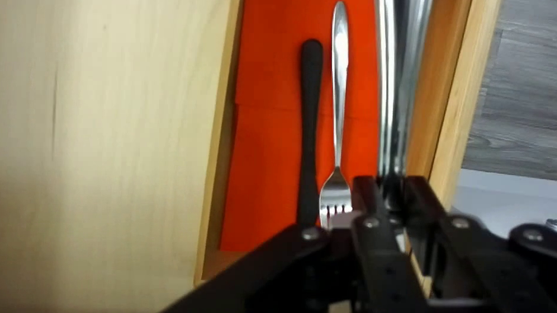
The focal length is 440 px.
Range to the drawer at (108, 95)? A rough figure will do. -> about 33 centimeters
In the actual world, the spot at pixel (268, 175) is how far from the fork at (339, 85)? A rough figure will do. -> about 9 centimeters
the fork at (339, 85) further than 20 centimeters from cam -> yes
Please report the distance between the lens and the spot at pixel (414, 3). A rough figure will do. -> about 13 centimeters
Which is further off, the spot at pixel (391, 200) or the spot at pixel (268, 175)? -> the spot at pixel (268, 175)
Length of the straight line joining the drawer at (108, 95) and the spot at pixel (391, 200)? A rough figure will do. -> about 25 centimeters
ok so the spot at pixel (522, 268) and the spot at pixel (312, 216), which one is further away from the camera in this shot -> the spot at pixel (312, 216)
